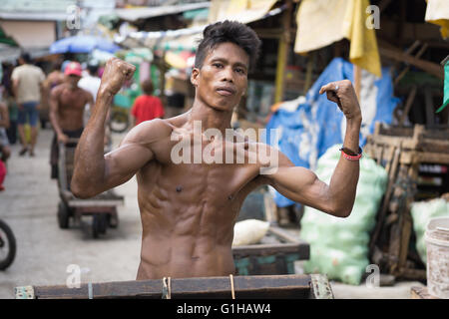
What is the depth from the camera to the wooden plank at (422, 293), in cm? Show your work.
Edge pixels: (410, 297), (438, 297)
Real size parallel to the image plane ≈ 21.3 cm
Apparent size = 438 − 410 = 28 px
Focal length ≈ 600 px
Distance = focal length × real size / apparent size = 600 × 21.3 / 28 = 456.4 cm
